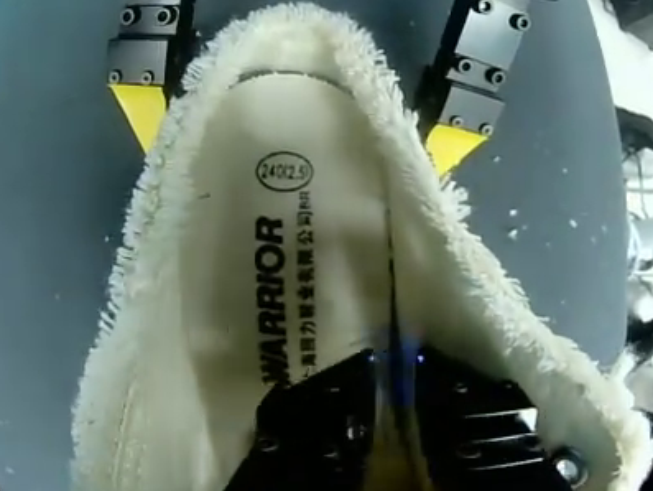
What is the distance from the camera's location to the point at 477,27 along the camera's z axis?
0.260 feet

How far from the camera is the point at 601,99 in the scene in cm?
16.7

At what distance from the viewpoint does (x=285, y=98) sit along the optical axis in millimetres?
98

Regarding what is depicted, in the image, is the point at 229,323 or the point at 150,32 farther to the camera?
the point at 229,323

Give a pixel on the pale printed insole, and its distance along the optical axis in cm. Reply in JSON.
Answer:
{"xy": [272, 287], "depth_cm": 10.6}

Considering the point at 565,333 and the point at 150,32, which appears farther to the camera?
the point at 565,333

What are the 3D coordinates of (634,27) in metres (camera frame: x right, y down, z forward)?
(1.557, -1.177, 1.006)

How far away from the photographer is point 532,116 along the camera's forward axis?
5.93 inches

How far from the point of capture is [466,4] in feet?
0.253

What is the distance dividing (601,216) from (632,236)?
0.794m

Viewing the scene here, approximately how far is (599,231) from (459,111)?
147 mm

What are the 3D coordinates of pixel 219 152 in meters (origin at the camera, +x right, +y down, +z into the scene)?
(-0.033, -0.027, 0.099)

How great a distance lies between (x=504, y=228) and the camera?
146mm

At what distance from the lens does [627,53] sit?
1.114 meters

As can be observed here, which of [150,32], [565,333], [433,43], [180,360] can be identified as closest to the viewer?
[150,32]

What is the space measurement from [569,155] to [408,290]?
0.139 m

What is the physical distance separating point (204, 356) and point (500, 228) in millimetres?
134

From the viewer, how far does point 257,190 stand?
0.334 ft
